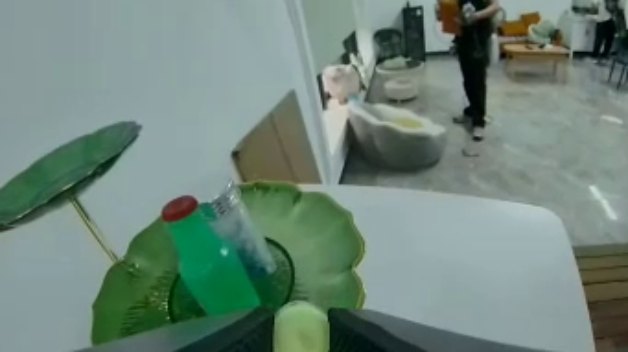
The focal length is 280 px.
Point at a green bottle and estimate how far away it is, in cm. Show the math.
Location: (214, 277)
Edge pixels: (179, 271), (228, 246)
Size in pixels = √((228 − 179)² + (271 − 246)²) = 55 px
Actual size ≈ 3.2 cm
Distance from the camera = focal length × actual size / size in pixels = 280 × 3.2 / 55 = 16.3 cm
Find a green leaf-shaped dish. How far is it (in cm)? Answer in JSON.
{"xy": [317, 244], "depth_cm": 20.8}
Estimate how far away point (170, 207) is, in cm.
14.1
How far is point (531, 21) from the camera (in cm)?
363.0
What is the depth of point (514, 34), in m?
3.873
